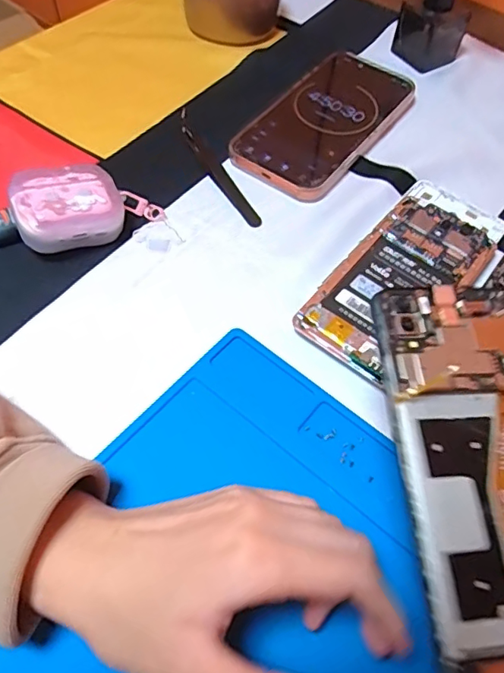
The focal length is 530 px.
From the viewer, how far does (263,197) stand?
38.0cm

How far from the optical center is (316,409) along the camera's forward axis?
29.1 centimetres

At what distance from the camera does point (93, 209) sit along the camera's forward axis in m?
0.331

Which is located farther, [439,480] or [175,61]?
[175,61]

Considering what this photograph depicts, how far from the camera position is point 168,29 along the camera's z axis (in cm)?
49.2

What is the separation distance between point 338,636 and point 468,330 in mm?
145

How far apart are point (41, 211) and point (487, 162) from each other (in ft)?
1.096

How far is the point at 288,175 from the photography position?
0.378 meters

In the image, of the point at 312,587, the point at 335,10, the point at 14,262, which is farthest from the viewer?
the point at 335,10

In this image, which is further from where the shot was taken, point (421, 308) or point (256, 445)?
point (256, 445)

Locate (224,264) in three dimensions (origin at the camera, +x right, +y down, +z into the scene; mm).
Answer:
(-18, -47, 351)

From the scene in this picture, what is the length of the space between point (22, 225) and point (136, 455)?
15.5 cm

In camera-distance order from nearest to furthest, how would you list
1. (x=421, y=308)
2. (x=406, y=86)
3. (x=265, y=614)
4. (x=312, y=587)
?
1. (x=312, y=587)
2. (x=421, y=308)
3. (x=265, y=614)
4. (x=406, y=86)

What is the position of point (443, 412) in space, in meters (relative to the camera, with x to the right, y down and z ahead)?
(0.072, 0.028, 0.198)

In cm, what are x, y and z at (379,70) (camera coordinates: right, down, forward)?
(10.8, -22.6, 45.1)

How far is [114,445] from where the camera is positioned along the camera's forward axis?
0.276m

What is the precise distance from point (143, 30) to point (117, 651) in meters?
0.497

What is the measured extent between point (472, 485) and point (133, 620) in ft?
0.423

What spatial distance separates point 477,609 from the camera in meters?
0.173

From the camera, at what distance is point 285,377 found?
0.989 ft

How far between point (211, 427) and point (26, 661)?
0.131 m

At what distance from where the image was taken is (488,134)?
43.4 centimetres

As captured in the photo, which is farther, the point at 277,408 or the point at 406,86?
the point at 406,86
